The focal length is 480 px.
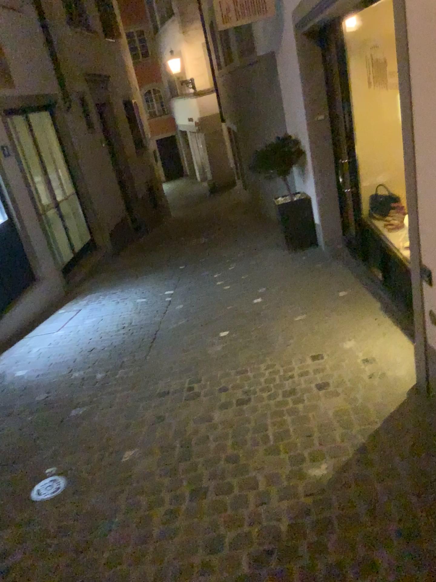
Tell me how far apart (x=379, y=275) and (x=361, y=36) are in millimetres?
2104

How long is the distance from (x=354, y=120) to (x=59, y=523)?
13.3ft

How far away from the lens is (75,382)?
3811 mm

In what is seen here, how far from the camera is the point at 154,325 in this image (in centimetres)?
479

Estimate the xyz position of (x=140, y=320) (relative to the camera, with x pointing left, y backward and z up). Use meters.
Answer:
(0.79, -5.00, -0.37)

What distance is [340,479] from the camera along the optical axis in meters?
2.12

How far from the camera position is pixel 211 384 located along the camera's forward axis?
331 cm

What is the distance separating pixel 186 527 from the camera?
2.07 m

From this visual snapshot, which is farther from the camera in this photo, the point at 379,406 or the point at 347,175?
the point at 347,175

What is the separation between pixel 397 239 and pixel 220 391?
6.17 ft

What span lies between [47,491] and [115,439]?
1.61 feet

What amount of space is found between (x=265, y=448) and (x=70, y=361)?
92.8 inches

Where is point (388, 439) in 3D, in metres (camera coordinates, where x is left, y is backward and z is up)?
(-0.82, -2.30, -0.73)

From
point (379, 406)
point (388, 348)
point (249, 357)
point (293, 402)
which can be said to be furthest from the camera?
point (249, 357)

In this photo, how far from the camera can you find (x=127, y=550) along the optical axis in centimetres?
202

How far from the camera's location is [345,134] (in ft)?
15.2

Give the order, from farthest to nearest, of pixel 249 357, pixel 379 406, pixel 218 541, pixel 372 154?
pixel 372 154 → pixel 249 357 → pixel 379 406 → pixel 218 541

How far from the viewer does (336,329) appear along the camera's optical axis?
12.2 feet

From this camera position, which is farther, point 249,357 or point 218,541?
point 249,357

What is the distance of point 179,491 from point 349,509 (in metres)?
0.80

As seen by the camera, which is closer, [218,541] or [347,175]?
[218,541]

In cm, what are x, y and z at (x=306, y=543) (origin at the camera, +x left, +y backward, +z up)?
(-34, -183, -98)

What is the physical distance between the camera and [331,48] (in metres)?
4.39
